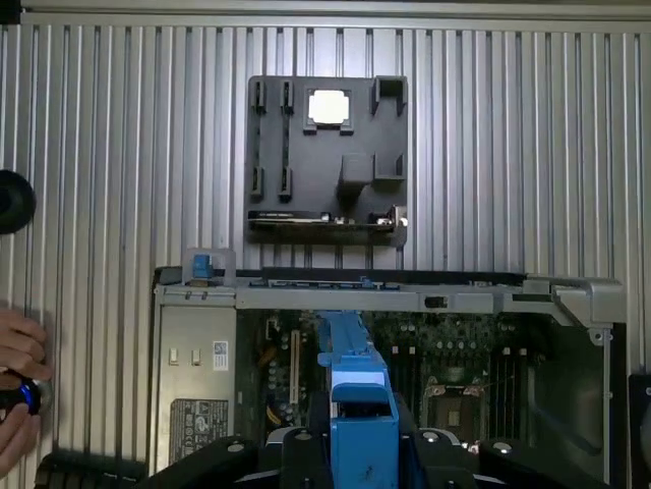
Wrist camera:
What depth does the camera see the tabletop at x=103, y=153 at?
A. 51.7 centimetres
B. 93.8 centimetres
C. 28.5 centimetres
A
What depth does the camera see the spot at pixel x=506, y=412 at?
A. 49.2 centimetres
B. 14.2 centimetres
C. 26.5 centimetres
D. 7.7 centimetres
A
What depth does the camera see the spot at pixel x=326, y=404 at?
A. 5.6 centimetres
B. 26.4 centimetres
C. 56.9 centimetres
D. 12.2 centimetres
D
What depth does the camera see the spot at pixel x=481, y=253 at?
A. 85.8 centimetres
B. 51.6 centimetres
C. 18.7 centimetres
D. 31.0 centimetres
B
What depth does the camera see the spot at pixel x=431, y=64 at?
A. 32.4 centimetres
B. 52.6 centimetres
B
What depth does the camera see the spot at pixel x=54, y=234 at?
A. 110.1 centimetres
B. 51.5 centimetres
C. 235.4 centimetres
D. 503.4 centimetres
B
